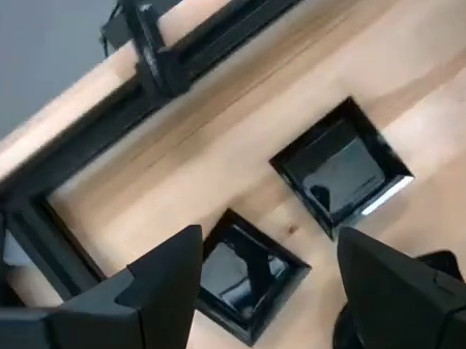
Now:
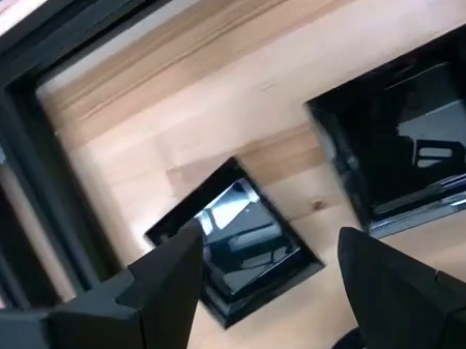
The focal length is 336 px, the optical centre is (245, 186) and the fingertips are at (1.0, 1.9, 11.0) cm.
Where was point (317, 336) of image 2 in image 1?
[320, 328]
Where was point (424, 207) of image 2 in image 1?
[359, 208]
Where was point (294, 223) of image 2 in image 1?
[282, 244]
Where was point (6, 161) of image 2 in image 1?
[30, 260]
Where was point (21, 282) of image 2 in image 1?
out of view
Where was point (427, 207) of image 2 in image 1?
[361, 207]
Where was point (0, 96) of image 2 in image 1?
[25, 208]
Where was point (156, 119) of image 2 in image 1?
[156, 198]
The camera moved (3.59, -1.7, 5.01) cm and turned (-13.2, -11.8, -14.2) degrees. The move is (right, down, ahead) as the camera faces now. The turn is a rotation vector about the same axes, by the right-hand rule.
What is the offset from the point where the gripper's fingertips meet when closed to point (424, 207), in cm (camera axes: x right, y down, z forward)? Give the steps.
Match in image 1: (359, 208)
Lens distortion: small
Corrected for the turn = (359, 208) rotated by (13.2, 11.8, 14.2) degrees = (443, 168)
Disparity in y = 168 - 207 = -39 px
Pixels from centre = 168 - 186 = -18 px
Depth = (focal length * move down - pixels from centre * move ahead) / disparity = (336 * (-1.7) - (-18) * 5.01) / (-39) = (-571.2 - (-90.18)) / (-39) = -481.02 / (-39) = 12.3 cm
Right of the camera = (x - centre x) * depth / focal length = (424 - 245) * 12.3 / 336 = 6.6 cm
Down from the camera = (y - centre y) * depth / focal length = (207 - 186) * 12.3 / 336 = 0.8 cm
Offset = (right, down, depth) - fingertips = (6.6, 0.8, 12.3) - (1.0, 1.9, 11.0) = (5.6, -1.1, 1.3) cm
Between the fingers? no
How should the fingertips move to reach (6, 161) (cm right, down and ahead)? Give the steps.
Match in image 1: (30, 260)
Lens distortion: small
Corrected for the turn = (30, 260) rotated by (13.2, 11.8, 14.2) degrees = (117, 138)
Disparity in x = 117 - 6 = 111 px
Pixels from centre = 117 - 245 = -128 px
Depth = (focal length * move right - pixels from centre * move ahead) / disparity = (336 * 3.59 - (-128) * 5.01) / 111 = (1206.24 - (-641.28)) / 111 = 1847.52 / 111 = 16.6 cm
Right of the camera = (x - centre x) * depth / focal length = (6 - 245) * 16.6 / 336 = -11.8 cm
Down from the camera = (y - centre y) * depth / focal length = (161 - 186) * 16.6 / 336 = -1.2 cm
Offset = (right, down, depth) - fingertips = (-11.8, -1.2, 16.6) - (1.0, 1.9, 11.0) = (-12.8, -3.1, 5.6) cm
Between the fingers? no
